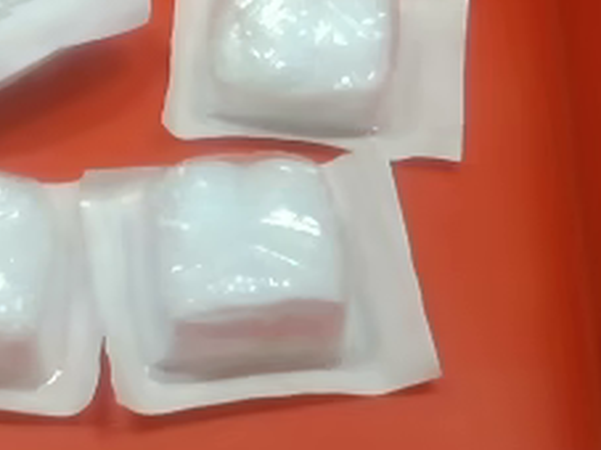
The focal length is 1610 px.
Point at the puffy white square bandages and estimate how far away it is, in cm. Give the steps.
Pixel: (239, 263)
Edges: (250, 162), (250, 371)
Size in the image = 371 - 162 = 209 px
Actual size ≈ 5.4 cm
Depth = focal length · actual size / size in the image = 1610 · 5.4 / 209 = 41.6 cm
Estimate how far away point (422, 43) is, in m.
0.475
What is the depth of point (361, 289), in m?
0.420
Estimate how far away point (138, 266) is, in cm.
41.1
